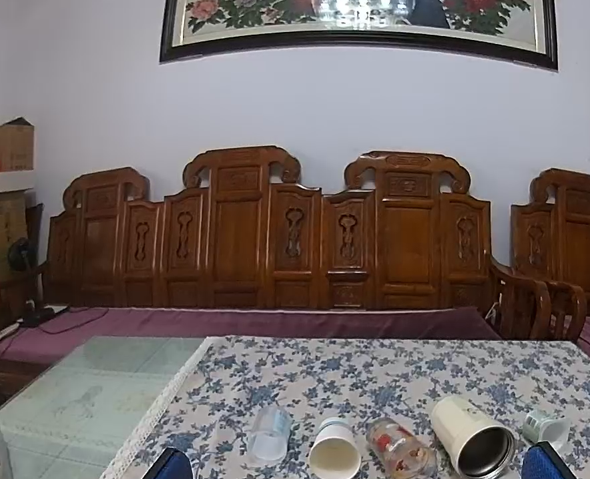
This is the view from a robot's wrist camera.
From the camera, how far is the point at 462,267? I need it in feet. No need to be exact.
Roughly 5ft
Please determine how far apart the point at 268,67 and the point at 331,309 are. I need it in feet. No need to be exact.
Roughly 4ft
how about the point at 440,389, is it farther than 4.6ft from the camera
Nope
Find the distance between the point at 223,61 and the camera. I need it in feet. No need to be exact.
Roughly 6ft
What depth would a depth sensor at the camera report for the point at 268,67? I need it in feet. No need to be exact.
Roughly 6ft
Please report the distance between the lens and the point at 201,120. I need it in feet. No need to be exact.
Roughly 6ft
